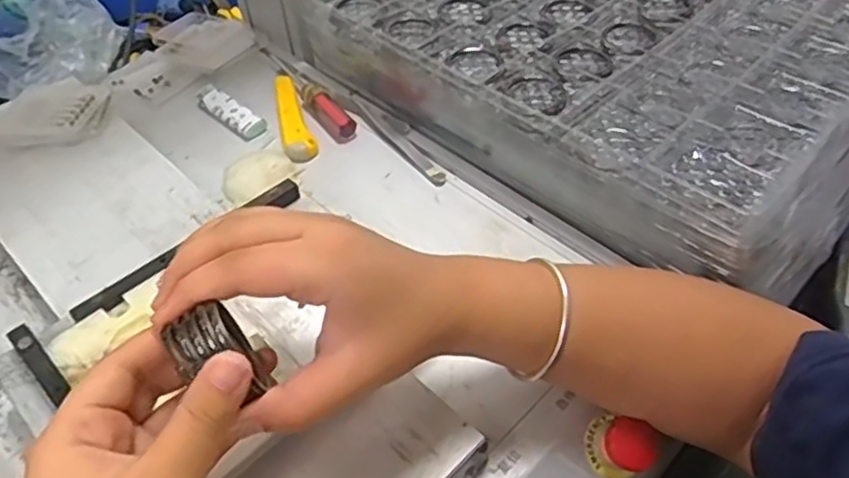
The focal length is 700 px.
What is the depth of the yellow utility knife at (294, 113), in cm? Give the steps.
Edge pixels: (276, 76), (308, 162)
Physical span across the view ≈ 7.8 cm
Span in pixels = sqrt((308 - 276)^2 + (162 - 76)^2) = 92 px
Distance from the camera = focal length * physical span / span in pixels = 700 * 7.8 / 92 = 59.3 cm
